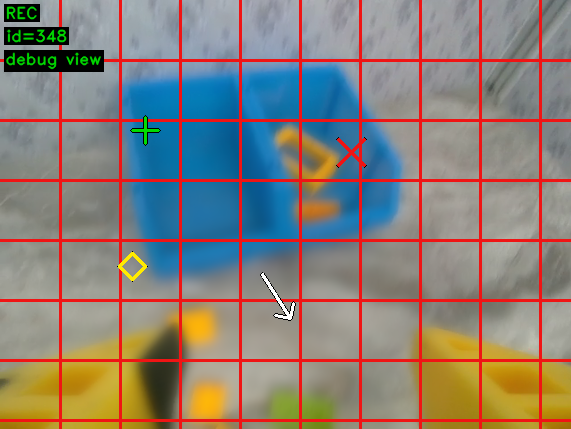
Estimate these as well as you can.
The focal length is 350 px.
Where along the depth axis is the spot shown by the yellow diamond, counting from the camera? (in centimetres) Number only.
42.4
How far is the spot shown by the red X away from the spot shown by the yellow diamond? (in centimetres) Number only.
33.4
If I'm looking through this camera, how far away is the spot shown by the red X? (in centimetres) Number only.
51.5
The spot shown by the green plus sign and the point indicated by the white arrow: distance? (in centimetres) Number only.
32.1
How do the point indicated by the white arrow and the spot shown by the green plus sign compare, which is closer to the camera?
point indicated by the white arrow
